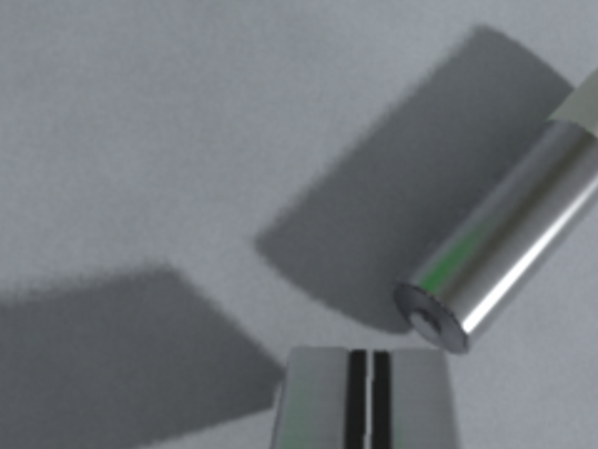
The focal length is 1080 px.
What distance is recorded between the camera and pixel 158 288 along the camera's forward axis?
14.1 cm

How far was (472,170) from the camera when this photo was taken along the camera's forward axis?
16.3 cm

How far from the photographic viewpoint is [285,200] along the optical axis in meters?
0.149

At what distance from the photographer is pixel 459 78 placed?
0.534 feet

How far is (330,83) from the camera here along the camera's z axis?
154mm

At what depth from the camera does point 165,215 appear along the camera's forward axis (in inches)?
5.60

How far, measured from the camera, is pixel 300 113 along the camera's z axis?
0.151 metres

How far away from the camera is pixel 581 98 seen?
160 millimetres

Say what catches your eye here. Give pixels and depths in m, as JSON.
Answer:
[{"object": "battery", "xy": [526, 210], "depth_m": 0.149}]
